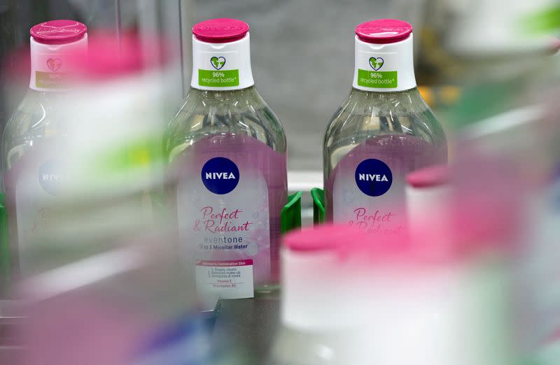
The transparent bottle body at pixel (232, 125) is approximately 0.083 metres in width.
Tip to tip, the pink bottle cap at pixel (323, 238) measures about 0.042 metres.
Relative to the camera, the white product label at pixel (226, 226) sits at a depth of 0.734 metres.
